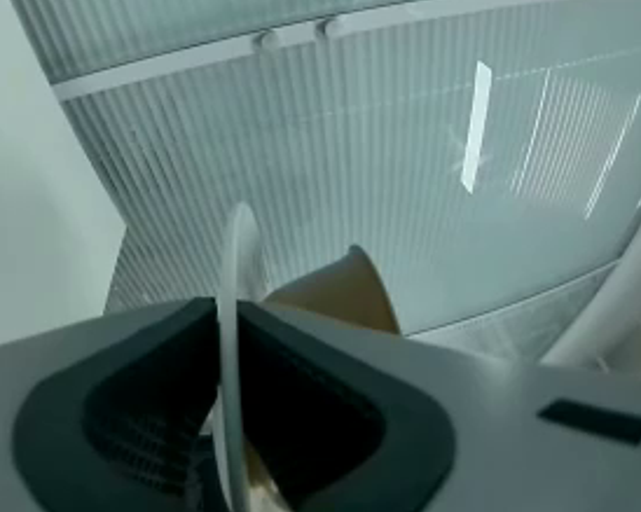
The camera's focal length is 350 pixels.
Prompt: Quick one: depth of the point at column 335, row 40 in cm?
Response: Approx. 48.9 cm

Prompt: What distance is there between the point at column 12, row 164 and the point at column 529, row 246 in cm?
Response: Approx. 127.9 cm

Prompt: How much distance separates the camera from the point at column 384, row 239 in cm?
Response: Approx. 90.1 cm

